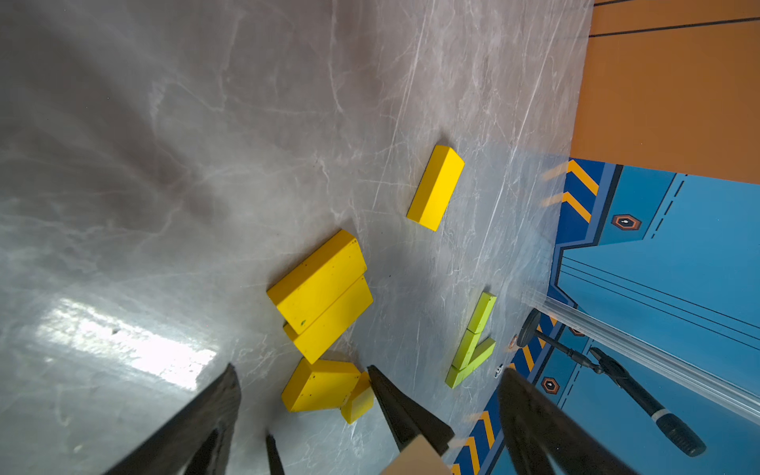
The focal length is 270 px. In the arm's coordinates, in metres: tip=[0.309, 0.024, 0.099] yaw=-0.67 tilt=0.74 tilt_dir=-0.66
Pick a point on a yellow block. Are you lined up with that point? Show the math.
Yellow block: pixel (444, 169)
Spot straight below the gripper: (271, 276)
Offset right in the image ≈ 0.140 m
Offset up in the image ≈ 0.037 m
Image right, in the arm's axes = (cos(yaw), sin(yaw)) = (cos(-0.67), sin(-0.67)) = (0.784, -0.621)
Image up, in the arm's axes = (-sin(yaw), cos(yaw)) = (0.621, 0.784)
Move = offset right × image right + offset up × image up = 0.140 × (0.784, -0.621) + 0.037 × (0.621, 0.784) = (0.133, -0.058) m
New position = tip + move = (0.309, 0.024) + (0.133, -0.058) = (0.442, -0.034) m
Distance to move = √(0.133² + (-0.058)²) = 0.145 m
Lined up (within 0.02 m)? 0.145 ≥ 0.02, so no
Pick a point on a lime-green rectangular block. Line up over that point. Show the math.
Lime-green rectangular block: pixel (484, 307)
Spot straight below the gripper: (271, 276)
Offset right in the image ≈ 0.298 m
Offset up in the image ≈ -0.190 m
Image right, in the arm's axes = (cos(yaw), sin(yaw)) = (cos(-0.67), sin(-0.67)) = (0.784, -0.621)
Image up, in the arm's axes = (-sin(yaw), cos(yaw)) = (0.621, 0.784)
Move = offset right × image right + offset up × image up = 0.298 × (0.784, -0.621) + (-0.190) × (0.621, 0.784) = (0.116, -0.334) m
New position = tip + move = (0.309, 0.024) + (0.116, -0.334) = (0.425, -0.310) m
Distance to move = √(0.116² + (-0.334)²) = 0.354 m
Lined up before the move (within 0.02 m)? 0.354 ≥ 0.02, so no
